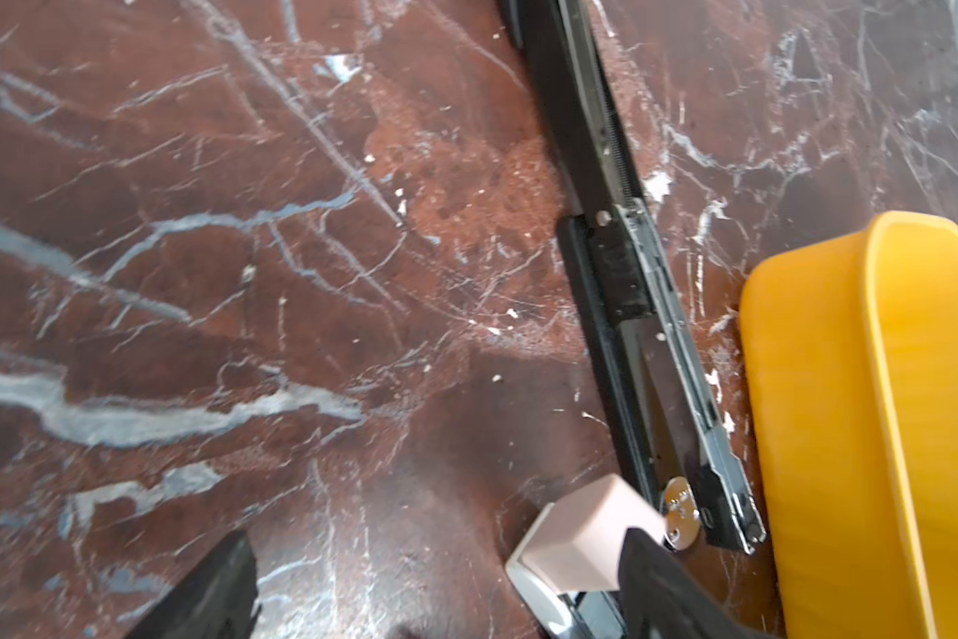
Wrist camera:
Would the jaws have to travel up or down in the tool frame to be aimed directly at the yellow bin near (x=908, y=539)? Move down.
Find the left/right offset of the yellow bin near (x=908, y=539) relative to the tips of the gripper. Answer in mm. It's 192 millimeters right.
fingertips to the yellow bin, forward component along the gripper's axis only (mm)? I'd say 63 millimeters.
